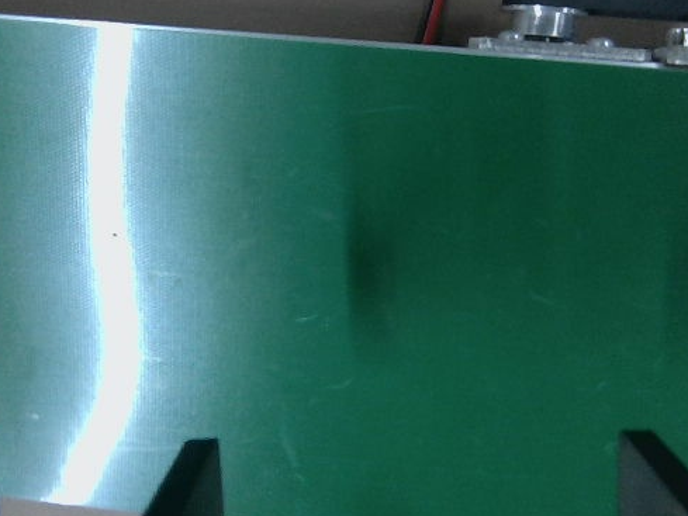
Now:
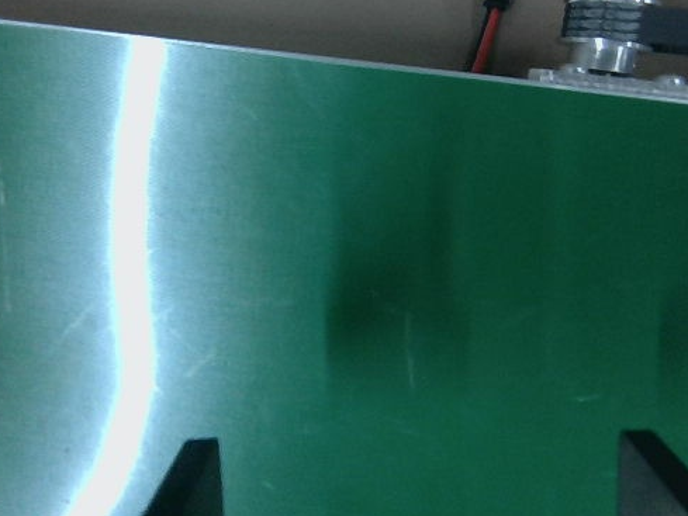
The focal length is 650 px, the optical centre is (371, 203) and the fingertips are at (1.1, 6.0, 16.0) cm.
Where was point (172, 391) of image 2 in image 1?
[161, 360]
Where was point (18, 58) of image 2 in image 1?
out of view
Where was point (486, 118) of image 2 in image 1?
[430, 86]
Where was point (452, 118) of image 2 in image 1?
[401, 87]
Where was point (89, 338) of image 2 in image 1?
[70, 313]
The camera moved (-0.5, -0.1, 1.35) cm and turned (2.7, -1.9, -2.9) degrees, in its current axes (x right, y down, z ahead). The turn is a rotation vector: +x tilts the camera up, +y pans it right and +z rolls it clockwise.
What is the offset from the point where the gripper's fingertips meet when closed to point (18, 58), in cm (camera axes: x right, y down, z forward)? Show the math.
Match in image 1: out of view, so can't triangulate
Depth ≈ 17.3 cm
Right of the camera = (x − centre x) × depth ÷ focal length = (18 − 371) × 17.3 ÷ 650 = -9.4 cm
Down from the camera = (y − centre y) × depth ÷ focal length = (58 − 203) × 17.3 ÷ 650 = -3.9 cm
From the fingertips = (right, down, depth) − fingertips = (-9.4, -3.9, 17.3) − (1.1, 6.0, 16.0) = (-10.5, -9.9, 1.3) cm
If I closed now, would that point be between the fingertips? no
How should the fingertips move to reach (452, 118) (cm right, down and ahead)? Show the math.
Match in image 1: (401, 87)
Lens distortion: small
Corrected for the turn = (401, 87) rotated by (-2.7, 1.9, 2.9) degrees = (427, 120)
Parallax in x = 427 − 452 = -25 px
Pixels from centre = 427 − 371 = 56 px
Depth = (focal length × move right − pixels from centre × move ahead) ÷ parallax = (650 × (-0.5) − 56 × 1.35) ÷ (-25) = (-325 − 75.6) ÷ (-25) = -400.6 ÷ (-25) = 16.0 cm
Right of the camera = (x − centre x) × depth ÷ focal length = (452 − 371) × 16.0 ÷ 650 = 2.0 cm
Down from the camera = (y − centre y) × depth ÷ focal length = (118 − 203) × 16.0 ÷ 650 = -2.1 cm
From the fingertips = (right, down, depth) − fingertips = (2.0, -2.1, 16.0) − (1.1, 6.0, 16.0) = (0.9, -8.1, 0.0) cm
If I closed now, would that point be between the fingertips? no
